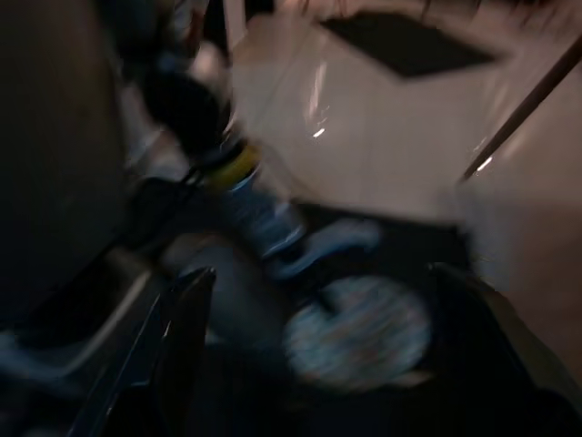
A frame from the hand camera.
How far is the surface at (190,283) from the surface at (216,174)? approximately 0.245 metres
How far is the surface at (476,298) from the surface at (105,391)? approximately 0.080 metres
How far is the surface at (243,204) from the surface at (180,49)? approximately 0.144 metres
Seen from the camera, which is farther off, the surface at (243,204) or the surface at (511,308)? the surface at (243,204)
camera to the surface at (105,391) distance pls approximately 0.065 metres
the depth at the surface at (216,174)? approximately 0.331 metres
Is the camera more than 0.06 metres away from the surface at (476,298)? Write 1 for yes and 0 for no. 1
